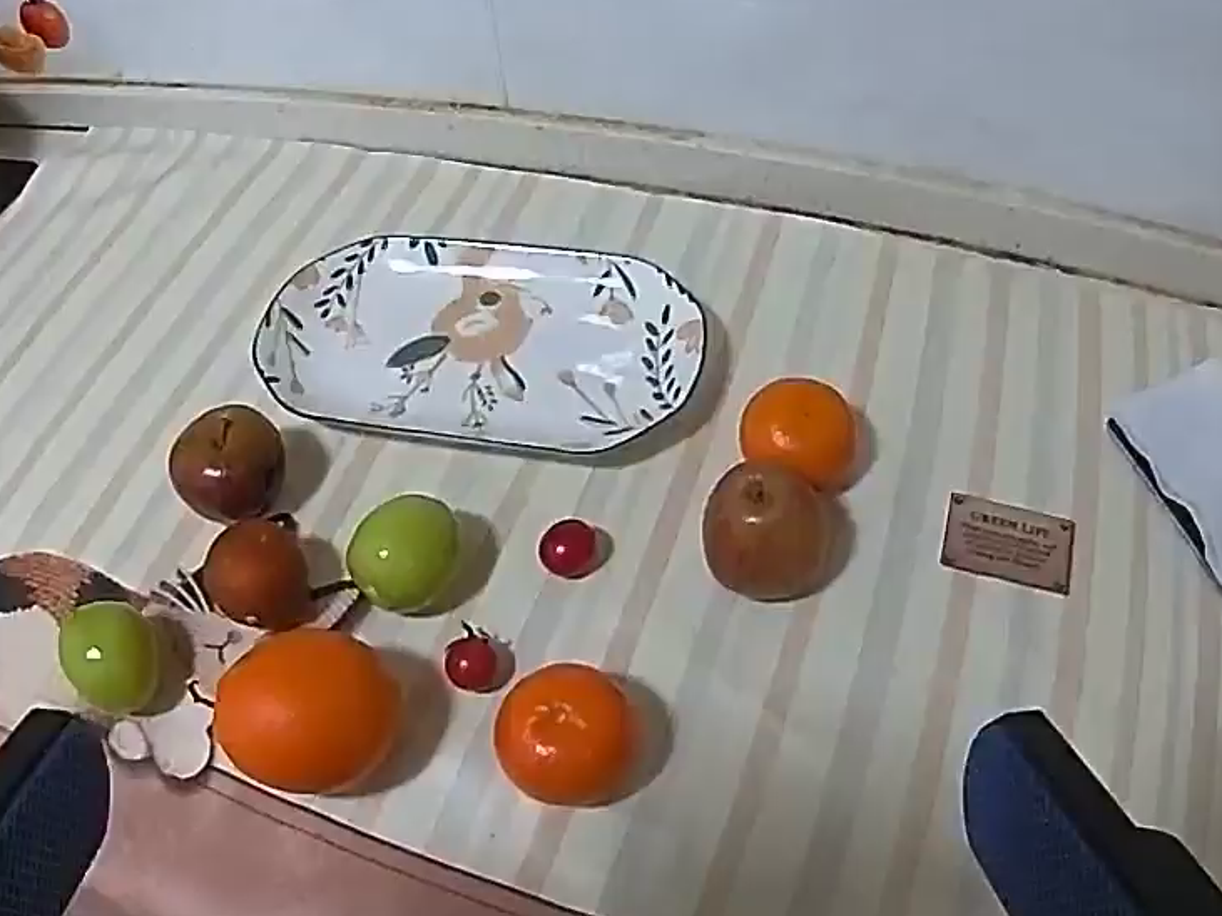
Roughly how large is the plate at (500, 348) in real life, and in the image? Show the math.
Actual size ~ 27.8 cm
Edge pixels: (263, 322), (702, 364)
Size in the image = sqrt((702 - 263)**2 + (364 - 322)**2) = 441 px
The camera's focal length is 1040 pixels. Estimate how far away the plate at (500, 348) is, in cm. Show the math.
Distance = focal length * actual size / size in the image = 1040 * 27.8 / 441 = 65.6 cm
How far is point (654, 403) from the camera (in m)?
0.585
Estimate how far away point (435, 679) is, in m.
0.507
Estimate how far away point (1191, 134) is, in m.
0.535
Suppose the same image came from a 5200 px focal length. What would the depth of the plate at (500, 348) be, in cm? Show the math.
Distance = focal length * actual size / size in the image = 5200 * 27.8 / 441 = 327.8 cm
